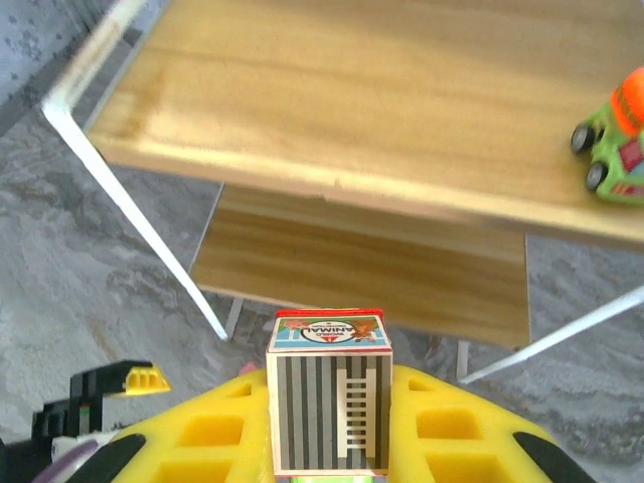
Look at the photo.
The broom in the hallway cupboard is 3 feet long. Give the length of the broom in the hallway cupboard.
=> 3 feet
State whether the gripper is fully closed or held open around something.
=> Held open around a box
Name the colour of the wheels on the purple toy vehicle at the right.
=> The vehicle is green; its wheels are black
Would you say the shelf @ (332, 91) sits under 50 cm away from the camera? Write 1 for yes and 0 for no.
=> 1
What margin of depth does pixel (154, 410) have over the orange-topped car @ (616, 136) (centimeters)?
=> approximately 26.8 cm
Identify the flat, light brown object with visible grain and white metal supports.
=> It is a wooden shelf.
